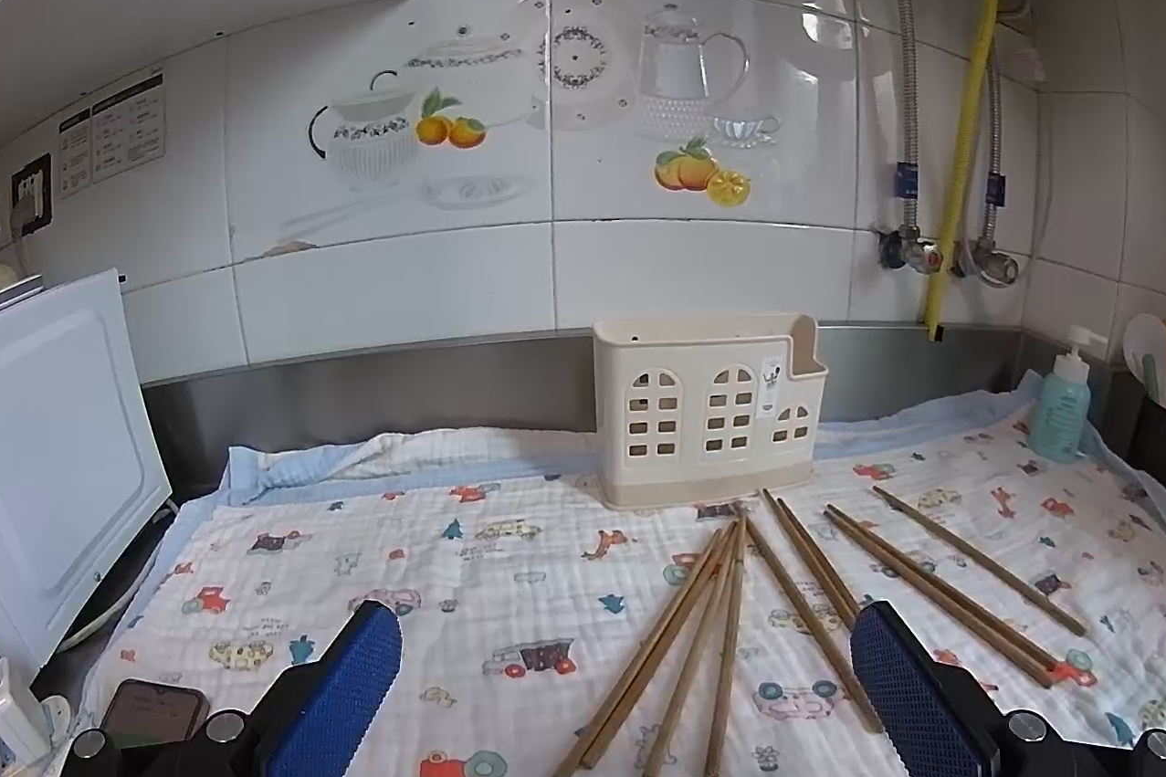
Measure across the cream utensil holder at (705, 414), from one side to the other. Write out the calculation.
Actual span ≈ 15.4 cm
Edge pixels: (709, 317), (714, 499)
Span in pixels = √((714 - 709)² + (499 - 317)²) = 182 px
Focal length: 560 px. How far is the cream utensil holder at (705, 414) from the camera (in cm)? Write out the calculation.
Distance from the camera = focal length · actual span / span in pixels = 560 · 15.4 / 182 = 47.4 cm
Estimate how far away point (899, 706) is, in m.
0.09
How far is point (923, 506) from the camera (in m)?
0.45
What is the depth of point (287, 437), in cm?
50.3
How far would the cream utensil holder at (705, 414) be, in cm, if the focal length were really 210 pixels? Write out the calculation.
Distance from the camera = focal length · actual span / span in pixels = 210 · 15.4 / 182 = 17.8 cm
